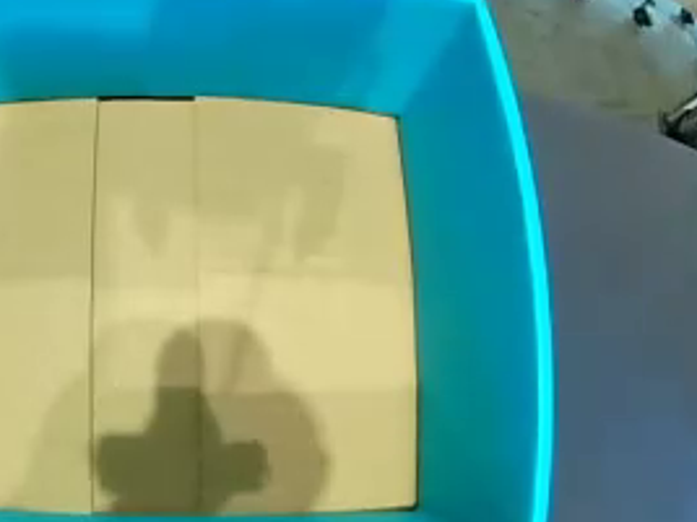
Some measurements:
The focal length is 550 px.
| measured distance the spot at (x=167, y=466) to the spot at (x=326, y=22) (cm) | 28.2 |
| camera-to-spot at (x=152, y=22) distance (cm) | 27.9 |
| greater camera distance (the spot at (x=568, y=79), the spot at (x=167, y=466)) | spot at (x=568, y=79) |
| line length the spot at (x=464, y=250) to the spot at (x=568, y=79) (cm) | 157.0 |
| camera-to-spot at (x=81, y=328) distance (cm) | 30.5 |
